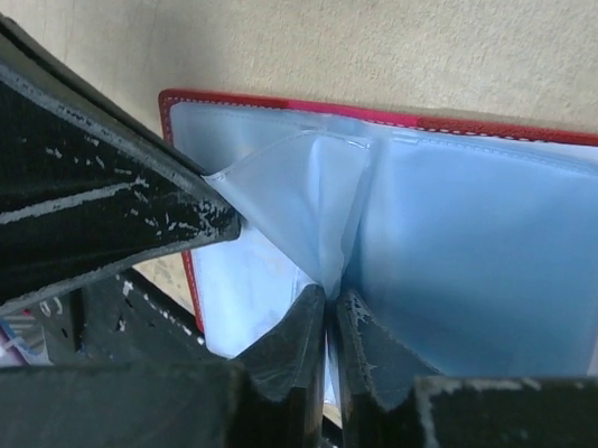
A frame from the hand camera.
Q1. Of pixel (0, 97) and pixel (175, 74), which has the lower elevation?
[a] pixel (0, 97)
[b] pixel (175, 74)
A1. b

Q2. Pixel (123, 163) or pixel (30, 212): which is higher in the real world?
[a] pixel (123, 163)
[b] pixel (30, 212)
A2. b

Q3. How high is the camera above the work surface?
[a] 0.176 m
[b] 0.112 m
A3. b

